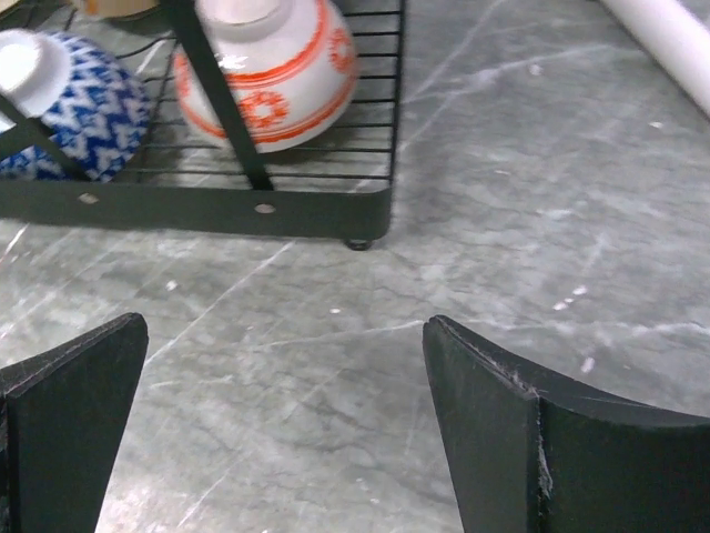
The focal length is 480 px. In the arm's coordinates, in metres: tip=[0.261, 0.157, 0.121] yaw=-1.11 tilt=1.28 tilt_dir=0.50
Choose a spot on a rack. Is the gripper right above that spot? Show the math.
Rack: at (295, 193)
Going straight down, the gripper lands at: (326, 385)
Error right in the picture ≈ -0.004 m
Error up in the picture ≈ 0.075 m
Picture right, in the arm's axes = (cos(yaw), sin(yaw)) = (cos(-1.11), sin(-1.11)) = (0.445, -0.896)
Picture up, in the arm's axes = (-sin(yaw), cos(yaw)) = (0.896, 0.445)
Move = error right × picture right + error up × picture up = -0.004 × (0.445, -0.896) + 0.075 × (0.896, 0.445) = (0.065, 0.037) m
Target = tip + move = (0.261, 0.157) + (0.065, 0.037) = (0.326, 0.194) m
Length of the move = √(0.065² + 0.037²) = 0.075 m
Lined up (within 0.02 m)? 0.075 ≥ 0.02, so no
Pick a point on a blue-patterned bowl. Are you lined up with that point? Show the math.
Blue-patterned bowl: at (63, 80)
Going straight down, the gripper lands at: (326, 385)
Error right in the picture ≈ -0.131 m
Error up in the picture ≈ 0.153 m
Picture right, in the arm's axes = (cos(yaw), sin(yaw)) = (cos(-1.11), sin(-1.11)) = (0.445, -0.896)
Picture up, in the arm's axes = (-sin(yaw), cos(yaw)) = (0.896, 0.445)
Move = error right × picture right + error up × picture up = -0.131 × (0.445, -0.896) + 0.153 × (0.896, 0.445) = (0.079, 0.185) m
Target = tip + move = (0.261, 0.157) + (0.079, 0.185) = (0.340, 0.342) m
Length of the move = √(0.079² + 0.185²) = 0.201 m
Lined up (within 0.02 m)? 0.201 ≥ 0.02, so no
